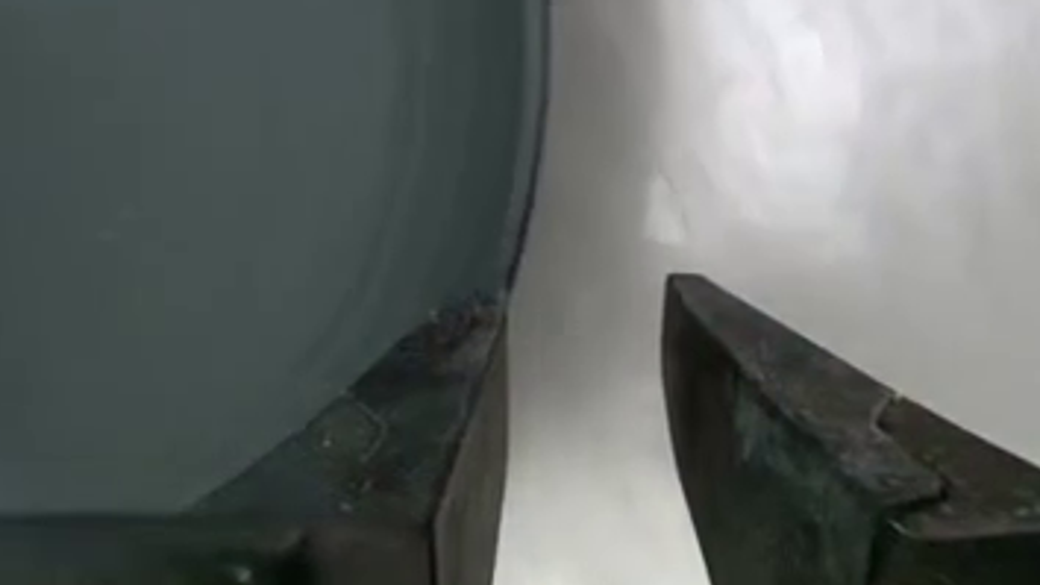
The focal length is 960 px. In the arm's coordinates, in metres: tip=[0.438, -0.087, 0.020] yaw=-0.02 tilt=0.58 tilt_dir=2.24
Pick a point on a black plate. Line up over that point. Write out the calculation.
Black plate: pixel (54, 7)
Spot straight below the gripper: (640, 320)
Gap right in the picture ≈ -0.093 m
Gap up in the picture ≈ 0.049 m
Picture right, in the arm's axes = (cos(yaw), sin(yaw)) = (cos(-0.02), sin(-0.02)) = (1.000, -0.020)
Picture up, in the arm's axes = (-sin(yaw), cos(yaw)) = (0.020, 1.000)
Move = gap right * picture right + gap up * picture up = -0.093 * (1.000, -0.020) + 0.049 * (0.020, 1.000) = (-0.092, 0.051) m
New position = tip + move = (0.438, -0.087) + (-0.092, 0.051) = (0.346, -0.036) m
Distance to move = sqrt((-0.092)^2 + 0.051^2) = 0.105 m
Lined up to begin with (within 0.02 m)? 0.105 >= 0.02, so no
